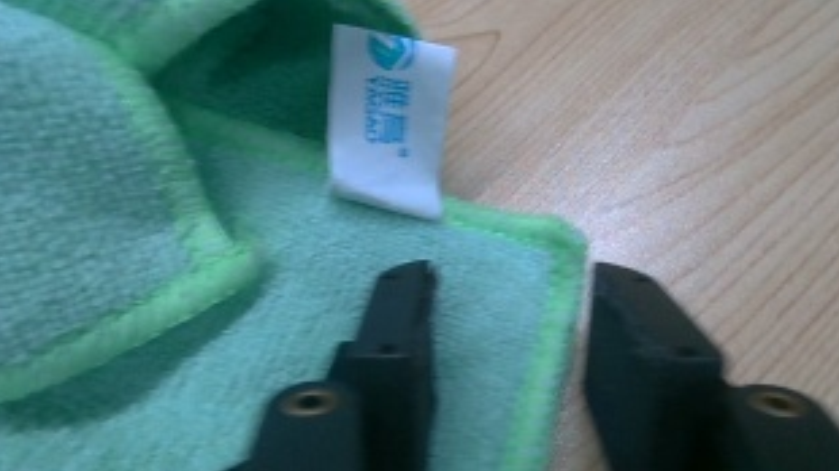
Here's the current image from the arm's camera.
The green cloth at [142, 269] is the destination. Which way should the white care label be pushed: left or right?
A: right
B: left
B
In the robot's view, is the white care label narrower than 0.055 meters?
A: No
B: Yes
B
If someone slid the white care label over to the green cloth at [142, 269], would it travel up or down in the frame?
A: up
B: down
B
